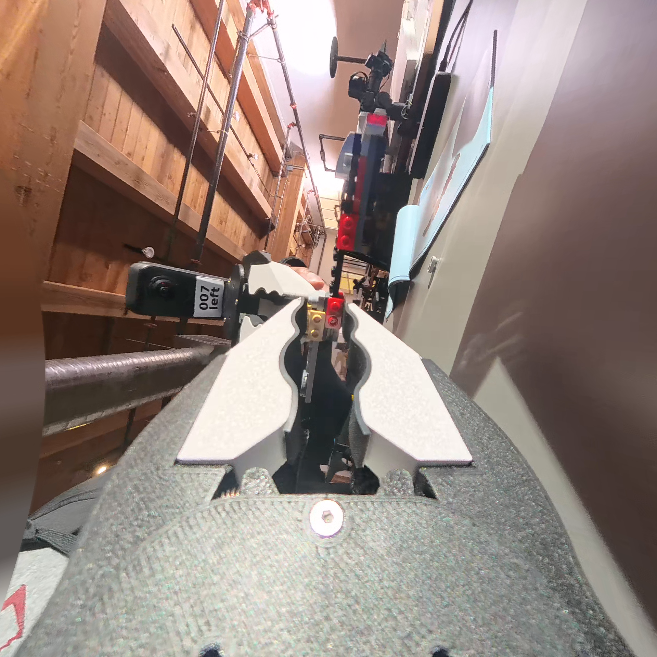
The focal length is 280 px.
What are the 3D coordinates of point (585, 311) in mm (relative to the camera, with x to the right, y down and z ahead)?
(76, -5, 82)

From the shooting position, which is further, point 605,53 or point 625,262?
point 605,53

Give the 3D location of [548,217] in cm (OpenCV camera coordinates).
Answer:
(8.6, -4.3, 10.8)

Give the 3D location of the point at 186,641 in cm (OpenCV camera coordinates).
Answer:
(-1.9, 4.3, 3.8)

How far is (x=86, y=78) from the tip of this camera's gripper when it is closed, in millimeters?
2605

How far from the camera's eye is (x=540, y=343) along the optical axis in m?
0.098

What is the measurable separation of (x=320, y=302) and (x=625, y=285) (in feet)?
0.358

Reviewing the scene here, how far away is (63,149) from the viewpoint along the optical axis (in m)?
1.649

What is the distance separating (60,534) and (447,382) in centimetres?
29.9

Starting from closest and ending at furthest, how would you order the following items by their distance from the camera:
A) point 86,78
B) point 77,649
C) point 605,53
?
point 77,649 → point 605,53 → point 86,78

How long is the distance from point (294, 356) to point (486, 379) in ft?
0.299

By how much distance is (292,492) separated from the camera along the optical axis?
0.248 metres

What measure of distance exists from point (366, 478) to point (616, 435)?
216 millimetres

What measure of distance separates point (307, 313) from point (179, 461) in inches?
3.56

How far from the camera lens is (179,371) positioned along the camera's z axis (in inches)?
110.47

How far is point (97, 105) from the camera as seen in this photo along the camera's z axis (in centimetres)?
240.2

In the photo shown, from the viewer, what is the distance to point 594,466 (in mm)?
69

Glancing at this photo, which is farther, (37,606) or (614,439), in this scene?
(37,606)

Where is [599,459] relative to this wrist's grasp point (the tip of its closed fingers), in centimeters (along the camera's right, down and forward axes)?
(6.9, 4.7, -8.4)

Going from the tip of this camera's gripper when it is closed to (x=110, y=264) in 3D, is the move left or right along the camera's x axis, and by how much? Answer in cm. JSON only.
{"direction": "left", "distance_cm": 225.9}

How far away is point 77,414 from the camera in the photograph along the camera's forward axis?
1.802m

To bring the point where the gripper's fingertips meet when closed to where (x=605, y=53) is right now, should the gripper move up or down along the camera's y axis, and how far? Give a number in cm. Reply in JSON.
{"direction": "up", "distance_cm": 8.0}

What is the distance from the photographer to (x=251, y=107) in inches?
177.68

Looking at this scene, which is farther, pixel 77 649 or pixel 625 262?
pixel 625 262

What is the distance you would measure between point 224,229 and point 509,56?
522.3cm

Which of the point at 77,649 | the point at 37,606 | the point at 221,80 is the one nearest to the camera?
the point at 77,649

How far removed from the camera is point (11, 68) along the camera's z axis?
1.444 metres
